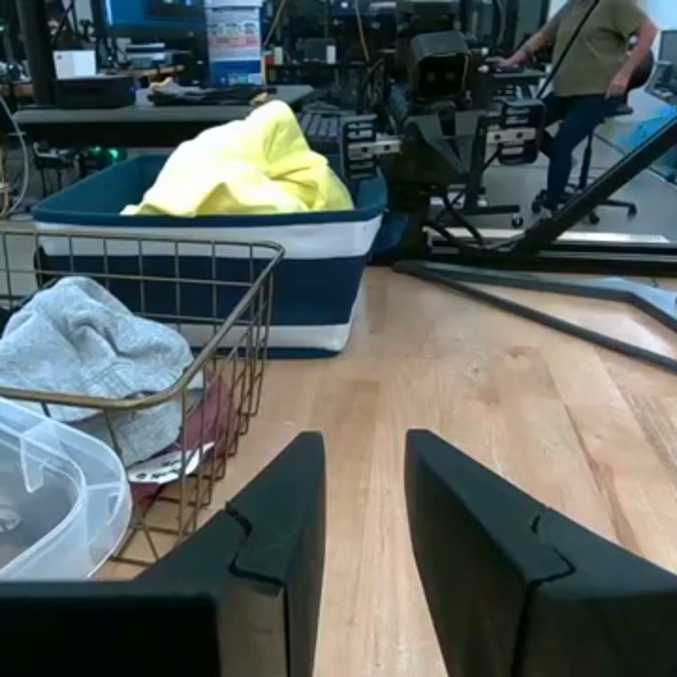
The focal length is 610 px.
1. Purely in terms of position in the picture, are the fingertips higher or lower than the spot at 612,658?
higher
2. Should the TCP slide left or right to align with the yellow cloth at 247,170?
left
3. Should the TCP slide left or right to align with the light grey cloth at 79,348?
left
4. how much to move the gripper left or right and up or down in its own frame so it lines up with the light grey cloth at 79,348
left 14 centimetres, then down 7 centimetres
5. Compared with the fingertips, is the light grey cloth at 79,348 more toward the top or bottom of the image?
top
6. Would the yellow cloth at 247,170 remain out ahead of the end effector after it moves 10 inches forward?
yes
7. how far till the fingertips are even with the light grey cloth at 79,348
24 centimetres
